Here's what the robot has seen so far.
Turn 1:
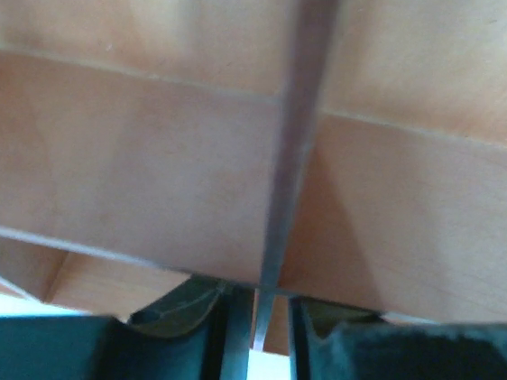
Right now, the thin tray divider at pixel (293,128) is 74 millimetres from the gripper tips.
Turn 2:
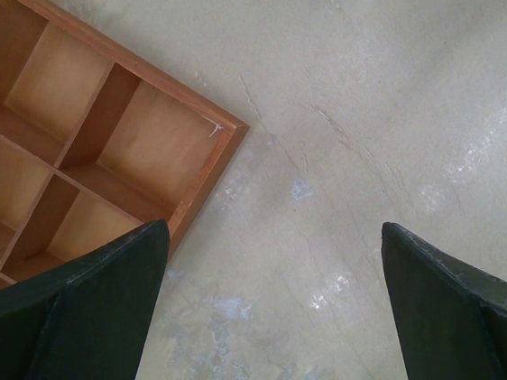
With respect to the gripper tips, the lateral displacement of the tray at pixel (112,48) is 107 millimetres to the left.
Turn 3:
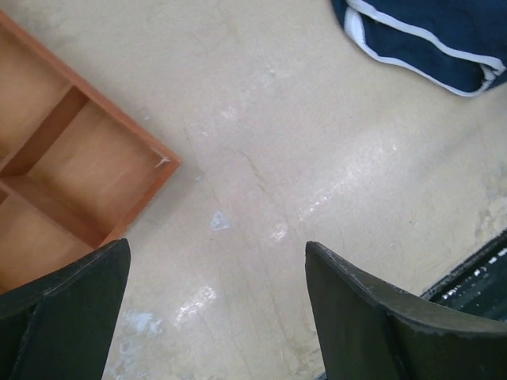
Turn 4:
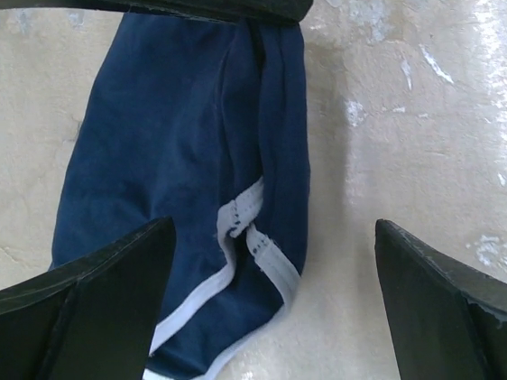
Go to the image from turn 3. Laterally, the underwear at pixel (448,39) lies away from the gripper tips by 195 millimetres to the right.
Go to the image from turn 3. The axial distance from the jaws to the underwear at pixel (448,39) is 216 millimetres.
